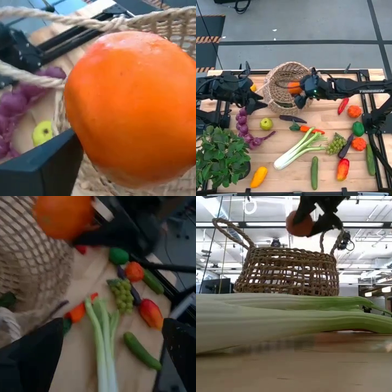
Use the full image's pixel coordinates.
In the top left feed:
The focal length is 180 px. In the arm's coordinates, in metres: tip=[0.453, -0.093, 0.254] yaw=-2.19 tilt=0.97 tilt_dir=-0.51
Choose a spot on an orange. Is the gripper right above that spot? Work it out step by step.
Orange: pixel (140, 106)
Going straight down, the gripper lands at: (139, 128)
Error right in the picture ≈ 0.003 m
Error up in the picture ≈ -0.011 m (as if seen from straight overhead; perspective puts the point's pixel above the landing spot)
Picture right, in the arm's axes = (cos(yaw), sin(yaw)) = (cos(-2.19), sin(-2.19)) = (-0.580, -0.814)
Picture up, in the arm's axes = (-sin(yaw), cos(yaw)) = (0.814, -0.580)
Move = error right * picture right + error up * picture up = 0.003 * (-0.580, -0.814) + (-0.011) * (0.814, -0.580) = (-0.011, 0.004) m
Goal = tip + move = (0.453, -0.093) + (-0.011, 0.004) = (0.442, -0.089) m
Distance to move = sqrt((-0.011)^2 + 0.004^2) = 0.012 m
Lined up (within 0.02 m)? 0.012 < 0.02, so yes
